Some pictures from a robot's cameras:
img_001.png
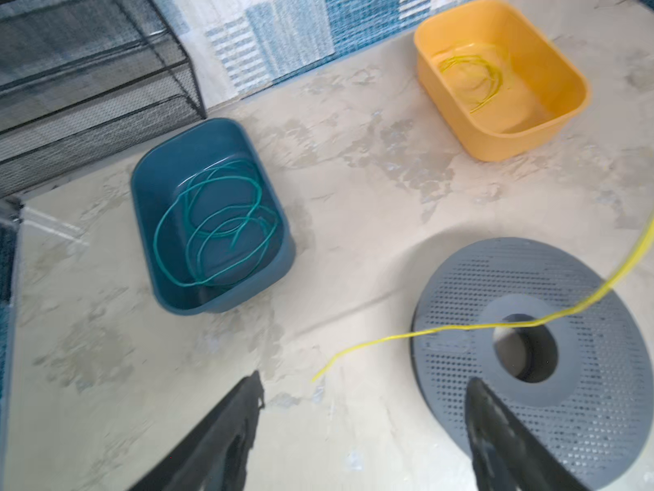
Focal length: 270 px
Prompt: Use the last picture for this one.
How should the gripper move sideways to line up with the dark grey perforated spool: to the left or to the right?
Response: right

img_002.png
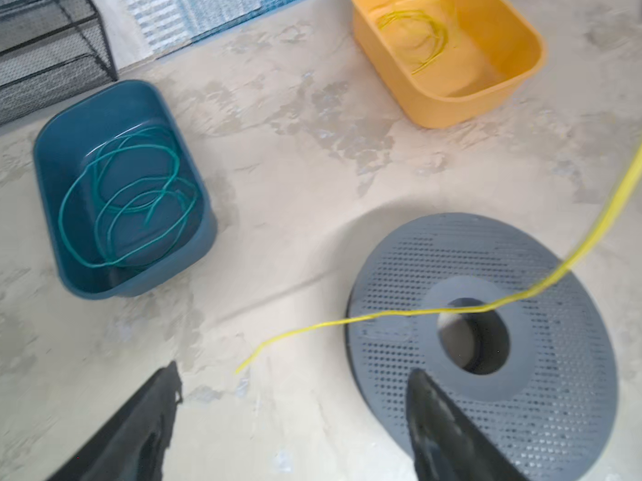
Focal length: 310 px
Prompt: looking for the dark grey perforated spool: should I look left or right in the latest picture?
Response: right

